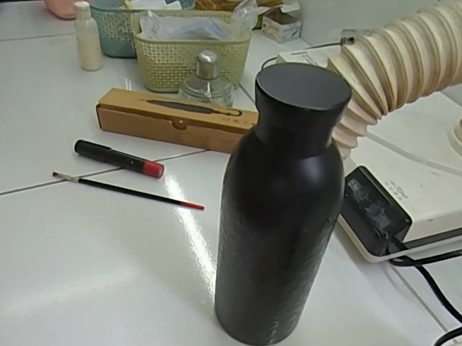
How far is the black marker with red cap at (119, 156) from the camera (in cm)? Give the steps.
Edge pixels: (74, 145), (163, 171)
Actual size across the line of sight ≈ 10.6 cm
Size in pixels = √((163 - 74)² + (171 - 145)²) = 93 px
Focal length ≈ 380 px
Distance = focal length · actual size / size in pixels = 380 · 10.6 / 93 = 43.3 cm
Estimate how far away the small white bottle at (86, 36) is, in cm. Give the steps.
Edge pixels: (81, 0), (93, 71)
Actual size across the line of sight ≈ 10.9 cm
Size in pixels = √((93 - 81)² + (71 - 0)²) = 72 px
Distance = focal length · actual size / size in pixels = 380 · 10.9 / 72 = 57.5 cm
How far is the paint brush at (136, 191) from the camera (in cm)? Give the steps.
Edge pixels: (51, 174), (204, 208)
Actual size across the line of sight ≈ 16.7 cm
Size in pixels = √((204 - 51)² + (208 - 174)²) = 157 px
Distance = focal length · actual size / size in pixels = 380 · 16.7 / 157 = 40.4 cm
